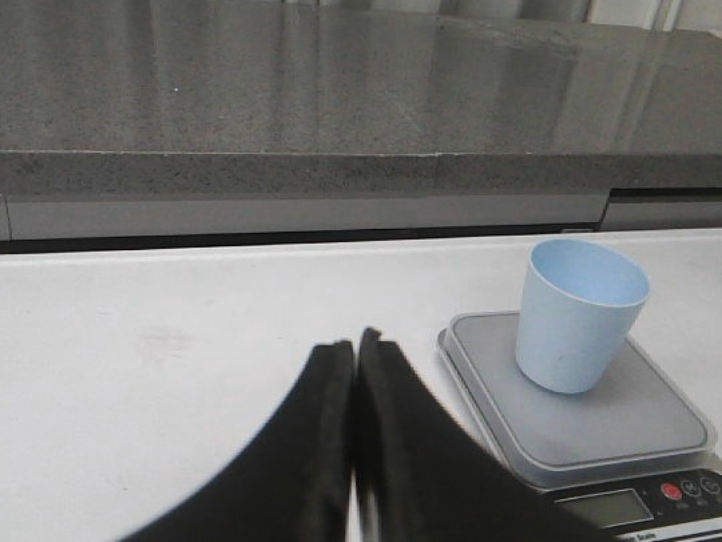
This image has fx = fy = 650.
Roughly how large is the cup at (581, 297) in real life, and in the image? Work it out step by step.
Real size ~ 10.3 cm
Edge pixels: (551, 390), (599, 245)
Size in pixels = sqrt((599 - 551)**2 + (390 - 245)**2) = 153 px
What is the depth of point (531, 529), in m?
0.06
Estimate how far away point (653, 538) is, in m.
0.37
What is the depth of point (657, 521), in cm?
38.1
